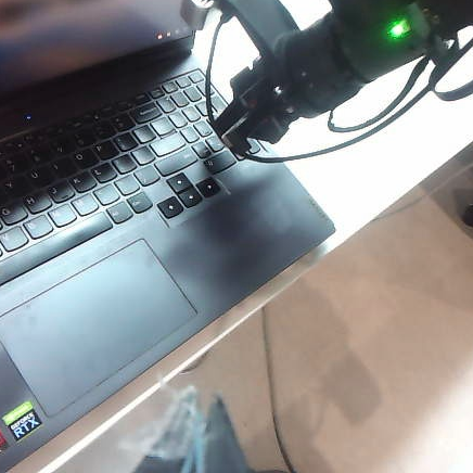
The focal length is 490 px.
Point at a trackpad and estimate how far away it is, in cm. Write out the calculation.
Position in the image: (69, 337)
Endpoints: (66, 280), (123, 366)
Span in pixels = √((123 − 66)² + (366 − 280)²) = 103 px
Physical span ≈ 7.5 cm
Depth = focal length × physical span / span in pixels = 490 × 7.5 / 103 = 35.7 cm
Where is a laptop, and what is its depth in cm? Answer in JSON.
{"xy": [79, 224], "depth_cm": 38.1}
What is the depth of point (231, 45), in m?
0.555
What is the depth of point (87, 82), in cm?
44.2
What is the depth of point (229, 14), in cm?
34.7
